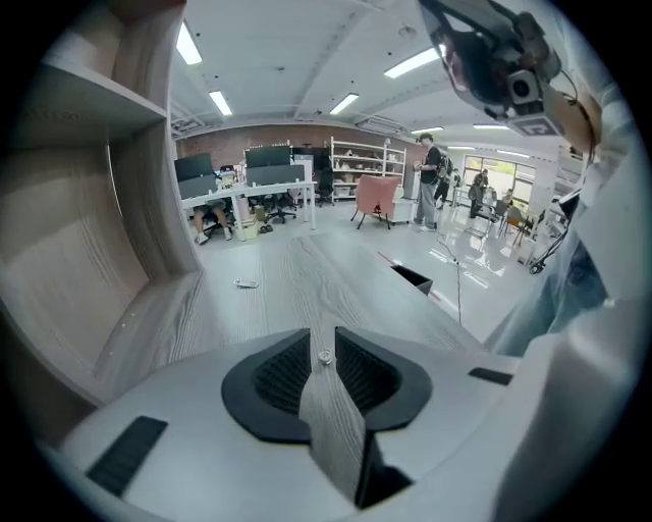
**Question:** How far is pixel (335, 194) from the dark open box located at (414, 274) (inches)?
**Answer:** 186.9 in

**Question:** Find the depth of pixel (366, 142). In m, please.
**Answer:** 4.392 m

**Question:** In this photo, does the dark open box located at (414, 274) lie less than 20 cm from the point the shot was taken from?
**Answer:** no

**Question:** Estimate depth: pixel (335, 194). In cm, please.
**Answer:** 459.5 cm

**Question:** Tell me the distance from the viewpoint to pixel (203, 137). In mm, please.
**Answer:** 2871 mm

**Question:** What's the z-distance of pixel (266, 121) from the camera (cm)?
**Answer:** 326.4 cm

